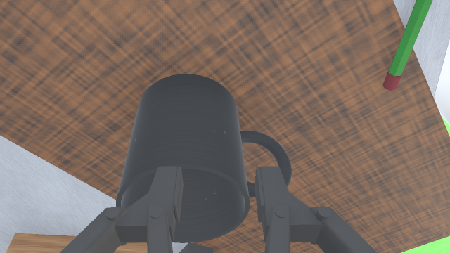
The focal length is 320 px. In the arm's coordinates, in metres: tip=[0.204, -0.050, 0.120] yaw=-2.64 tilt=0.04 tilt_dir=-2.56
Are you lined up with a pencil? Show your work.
Pencil: pixel (406, 43)
Spot straight below the gripper: (211, 40)
Offset right in the picture ≈ 0.138 m
Offset up in the picture ≈ 0.000 m
Picture right, in the arm's axes = (cos(yaw), sin(yaw)) = (cos(-2.64), sin(-2.64)) = (-0.877, -0.481)
Picture up, in the arm's axes = (-sin(yaw), cos(yaw)) = (0.481, -0.877)
Move = offset right × picture right + offset up × picture up = 0.138 × (-0.877, -0.481) + 0.000 × (0.481, -0.877) = (-0.121, -0.066) m
New position = tip + move = (0.204, -0.050) + (-0.121, -0.066) = (0.083, -0.116) m
Distance to move = √((-0.121)² + (-0.066)²) = 0.138 m
Lined up (within 0.02 m)? 0.138 ≥ 0.02, so no
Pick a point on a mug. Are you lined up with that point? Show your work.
Mug: pixel (195, 140)
Spot straight below the gripper: (211, 40)
Offset right in the picture ≈ -0.012 m
Offset up in the picture ≈ -0.028 m
Picture right, in the arm's axes = (cos(yaw), sin(yaw)) = (cos(-2.64), sin(-2.64)) = (-0.877, -0.481)
Picture up, in the arm's axes = (-sin(yaw), cos(yaw)) = (0.481, -0.877)
Move = offset right × picture right + offset up × picture up = -0.012 × (-0.877, -0.481) + (-0.028) × (0.481, -0.877) = (-0.003, 0.030) m
New position = tip + move = (0.204, -0.050) + (-0.003, 0.030) = (0.201, -0.020) m
Distance to move = √((-0.003)² + 0.030²) = 0.030 m
Lined up (within 0.02 m)? 0.030 ≥ 0.02, so no
